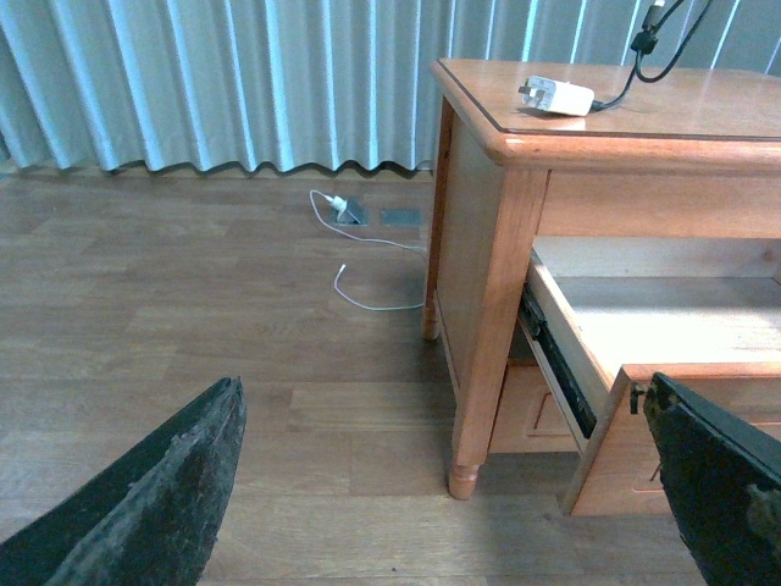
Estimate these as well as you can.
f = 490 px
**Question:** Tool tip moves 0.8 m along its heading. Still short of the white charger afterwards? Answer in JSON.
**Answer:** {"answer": false}

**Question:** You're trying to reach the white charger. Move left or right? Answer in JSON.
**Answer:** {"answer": "right"}

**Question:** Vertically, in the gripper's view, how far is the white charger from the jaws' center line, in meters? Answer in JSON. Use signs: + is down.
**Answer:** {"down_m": -0.017}

